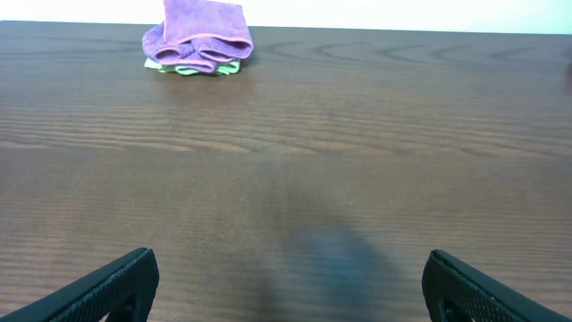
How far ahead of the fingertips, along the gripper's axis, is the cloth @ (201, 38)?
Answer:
36 cm.
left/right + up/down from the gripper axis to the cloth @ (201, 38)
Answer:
12 cm to the left, then 5 cm up.
